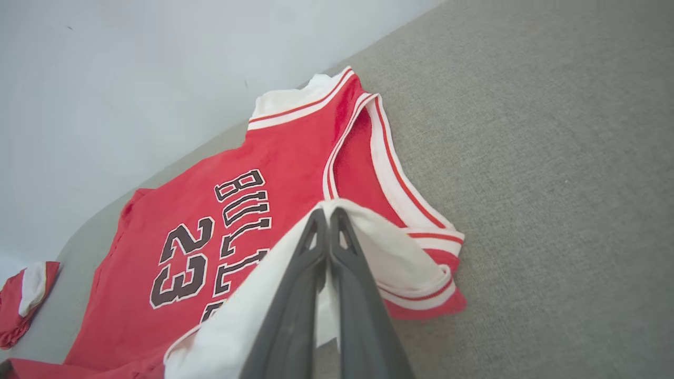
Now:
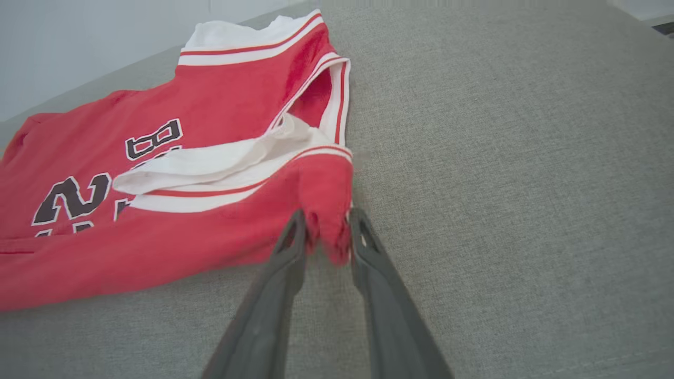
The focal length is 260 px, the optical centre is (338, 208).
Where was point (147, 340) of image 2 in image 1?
out of view
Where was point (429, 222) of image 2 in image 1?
[545, 345]
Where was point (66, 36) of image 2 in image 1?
[131, 135]
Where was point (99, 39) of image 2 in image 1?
[159, 132]
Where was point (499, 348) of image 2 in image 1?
out of view
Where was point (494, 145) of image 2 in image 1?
[603, 240]
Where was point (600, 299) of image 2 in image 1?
out of view
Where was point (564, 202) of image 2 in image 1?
out of view
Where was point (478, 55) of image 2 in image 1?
[553, 119]
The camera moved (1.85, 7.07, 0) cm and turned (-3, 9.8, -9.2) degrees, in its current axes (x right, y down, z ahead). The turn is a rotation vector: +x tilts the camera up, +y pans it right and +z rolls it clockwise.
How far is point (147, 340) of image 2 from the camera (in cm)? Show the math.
Match in image 1: out of view, so can't triangulate
Estimated depth: about 15.5 cm
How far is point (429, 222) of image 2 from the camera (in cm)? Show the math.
Match in image 1: (545, 345)
Lens distortion: small
With the camera's turn undone = (545, 345) rotated by (3, -9.8, 9.2) degrees = (457, 339)
Parallax in y = 339 - 222 = 117 px
Pixels from centre = 339 - 208 = 131 px
Depth = (focal length * move down - pixels from centre * move ahead) / parallax = (260 * 7.07 - 131 * 0) / 117 = (1838.2 - 0) / 117 = 1838.2 / 117 = 15.7 cm
